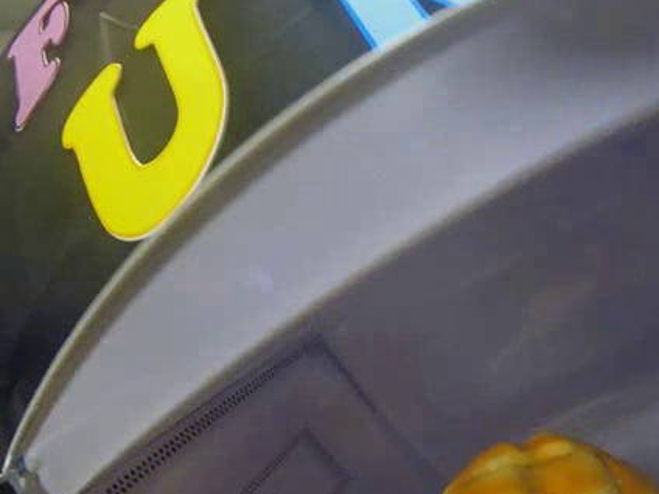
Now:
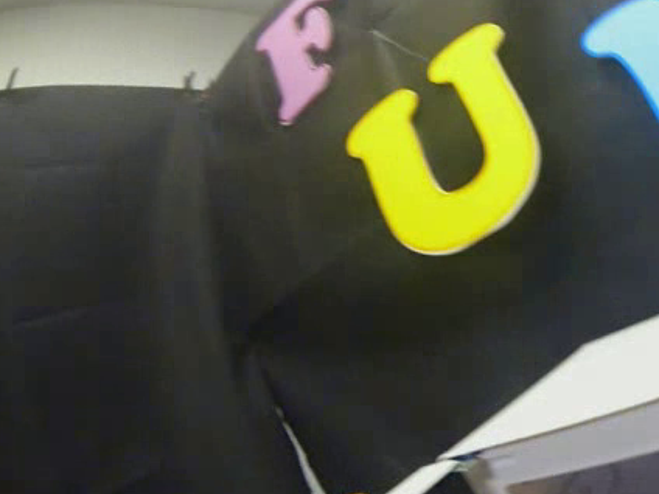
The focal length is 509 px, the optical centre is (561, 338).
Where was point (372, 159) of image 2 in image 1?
[81, 146]
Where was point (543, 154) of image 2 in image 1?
[232, 100]
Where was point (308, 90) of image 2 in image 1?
[39, 89]
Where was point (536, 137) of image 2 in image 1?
[226, 82]
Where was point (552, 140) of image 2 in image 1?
[246, 83]
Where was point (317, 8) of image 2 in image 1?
[62, 3]
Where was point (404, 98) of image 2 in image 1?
[111, 73]
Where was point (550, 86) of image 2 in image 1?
[254, 27]
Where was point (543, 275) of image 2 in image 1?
hidden
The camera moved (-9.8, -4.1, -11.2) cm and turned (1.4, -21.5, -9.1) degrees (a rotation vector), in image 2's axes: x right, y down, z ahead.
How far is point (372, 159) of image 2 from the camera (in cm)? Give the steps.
In image 1: (81, 146)
Lens distortion: too large to triangulate
Depth by eye ≈ 67.3 cm
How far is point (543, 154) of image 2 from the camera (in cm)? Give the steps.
In image 1: (232, 100)
Lens distortion: too large to triangulate
Depth by eye ≈ 56.5 cm
